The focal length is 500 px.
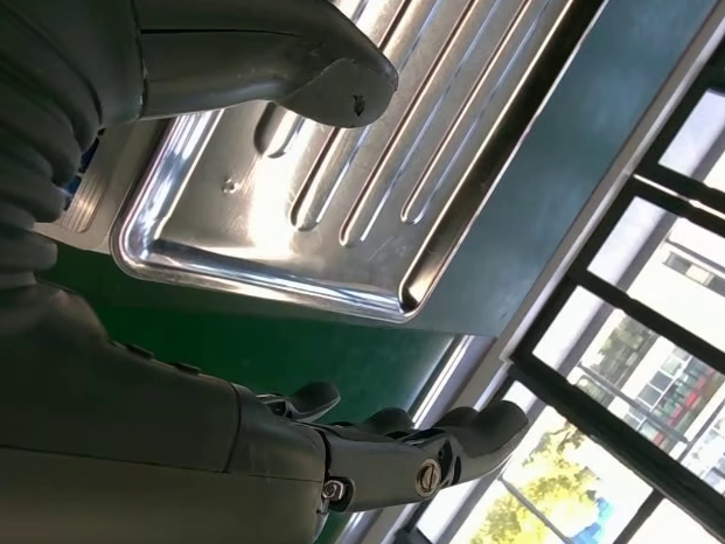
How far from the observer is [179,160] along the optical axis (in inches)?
7.67

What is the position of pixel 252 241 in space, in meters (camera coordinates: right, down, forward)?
(-0.051, -0.015, 0.241)

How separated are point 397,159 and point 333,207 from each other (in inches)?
1.86

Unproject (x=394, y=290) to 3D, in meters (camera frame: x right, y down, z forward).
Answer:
(0.022, 0.012, 0.341)

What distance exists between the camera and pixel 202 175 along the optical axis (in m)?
0.208

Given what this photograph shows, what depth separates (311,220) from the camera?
0.261 meters

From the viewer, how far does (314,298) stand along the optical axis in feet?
0.919

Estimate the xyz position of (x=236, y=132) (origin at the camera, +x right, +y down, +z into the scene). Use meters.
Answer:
(-0.051, -0.057, 0.210)

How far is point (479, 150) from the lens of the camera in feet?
1.072

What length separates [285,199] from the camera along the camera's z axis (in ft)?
0.799

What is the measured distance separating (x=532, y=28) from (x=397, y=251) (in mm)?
159

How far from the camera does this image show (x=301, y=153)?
23.8cm

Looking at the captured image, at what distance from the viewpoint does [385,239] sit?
310 millimetres

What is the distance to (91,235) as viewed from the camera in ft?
0.666
